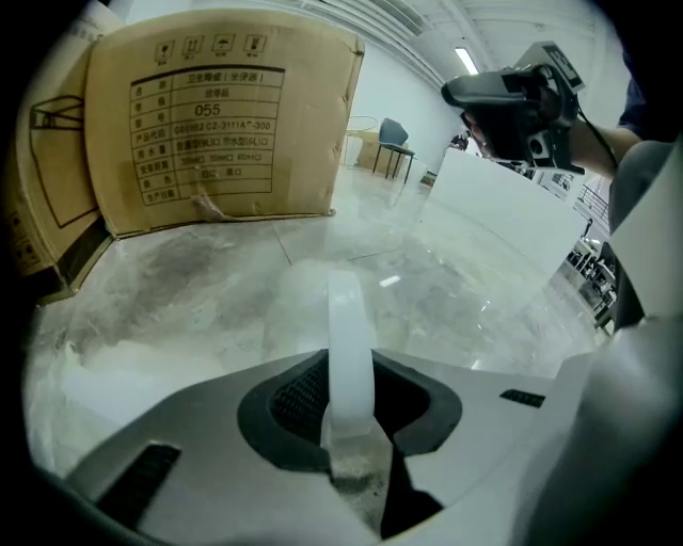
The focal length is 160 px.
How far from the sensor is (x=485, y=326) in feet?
0.734

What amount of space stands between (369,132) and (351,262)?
309.0 cm

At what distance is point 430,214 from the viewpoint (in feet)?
2.497

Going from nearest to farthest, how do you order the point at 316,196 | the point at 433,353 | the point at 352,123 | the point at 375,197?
the point at 433,353, the point at 316,196, the point at 375,197, the point at 352,123

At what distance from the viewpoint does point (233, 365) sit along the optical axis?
0.399 ft

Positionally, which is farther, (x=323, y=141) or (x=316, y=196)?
(x=316, y=196)

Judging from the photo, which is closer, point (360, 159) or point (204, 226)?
point (204, 226)

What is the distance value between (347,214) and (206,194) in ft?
1.173

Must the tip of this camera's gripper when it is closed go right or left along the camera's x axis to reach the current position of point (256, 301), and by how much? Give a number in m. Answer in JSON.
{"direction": "left", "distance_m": 0.113}

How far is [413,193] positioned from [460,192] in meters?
0.505

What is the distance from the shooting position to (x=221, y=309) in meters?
0.160

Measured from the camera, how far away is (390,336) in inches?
7.26

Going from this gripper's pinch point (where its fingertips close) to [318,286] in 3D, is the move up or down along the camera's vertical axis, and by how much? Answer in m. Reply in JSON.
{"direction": "up", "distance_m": 0.034}

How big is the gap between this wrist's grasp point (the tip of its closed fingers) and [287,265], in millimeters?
175

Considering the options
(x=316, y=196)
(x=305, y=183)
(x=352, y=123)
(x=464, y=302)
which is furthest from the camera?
(x=352, y=123)

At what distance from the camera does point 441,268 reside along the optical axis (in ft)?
1.124

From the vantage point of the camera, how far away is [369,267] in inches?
11.16

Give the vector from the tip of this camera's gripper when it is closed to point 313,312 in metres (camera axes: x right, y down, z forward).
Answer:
(-0.043, -0.005, 0.077)

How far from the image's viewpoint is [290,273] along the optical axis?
0.230m

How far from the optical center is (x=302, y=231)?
13.03 inches

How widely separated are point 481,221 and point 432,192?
0.611 metres

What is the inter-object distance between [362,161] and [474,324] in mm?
2985

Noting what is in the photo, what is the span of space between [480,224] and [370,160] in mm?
2061

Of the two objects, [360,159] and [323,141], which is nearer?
[323,141]

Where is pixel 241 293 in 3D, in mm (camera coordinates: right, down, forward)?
(-128, 27, 184)

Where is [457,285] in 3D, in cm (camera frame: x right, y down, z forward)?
(24.6, 2.8, 30.4)

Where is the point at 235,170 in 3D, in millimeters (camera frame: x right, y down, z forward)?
(-206, -197, 245)
